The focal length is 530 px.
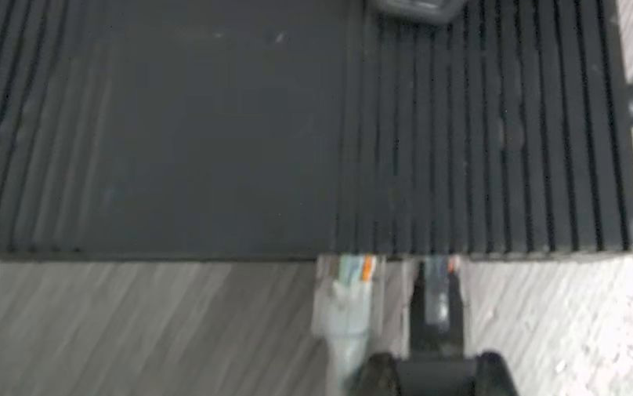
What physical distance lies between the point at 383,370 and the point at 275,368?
0.161 feet

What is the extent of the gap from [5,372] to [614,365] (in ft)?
0.46

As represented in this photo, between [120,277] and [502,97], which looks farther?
[120,277]

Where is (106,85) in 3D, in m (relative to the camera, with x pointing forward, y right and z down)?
(0.102, -0.036, -0.020)

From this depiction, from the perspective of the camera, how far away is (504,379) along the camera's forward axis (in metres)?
0.09

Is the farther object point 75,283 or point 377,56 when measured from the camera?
point 75,283

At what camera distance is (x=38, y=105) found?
0.340 feet

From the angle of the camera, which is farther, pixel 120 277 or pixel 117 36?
pixel 120 277

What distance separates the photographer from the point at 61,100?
0.339 ft

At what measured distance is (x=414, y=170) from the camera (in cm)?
9.1

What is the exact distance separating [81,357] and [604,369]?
4.83 inches

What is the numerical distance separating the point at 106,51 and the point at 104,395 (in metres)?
0.08

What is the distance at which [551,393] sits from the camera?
12.9 cm

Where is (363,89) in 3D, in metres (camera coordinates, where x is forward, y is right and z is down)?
(0.095, 0.009, -0.019)

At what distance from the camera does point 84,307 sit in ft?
0.46

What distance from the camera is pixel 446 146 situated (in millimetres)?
91

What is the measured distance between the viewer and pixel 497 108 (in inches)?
3.55

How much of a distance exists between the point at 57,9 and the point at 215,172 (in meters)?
0.04

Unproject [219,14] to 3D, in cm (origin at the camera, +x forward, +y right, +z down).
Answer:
(10.1, -1.8, -3.3)

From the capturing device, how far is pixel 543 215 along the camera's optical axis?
0.09 meters

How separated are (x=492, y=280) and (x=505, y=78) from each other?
54 mm
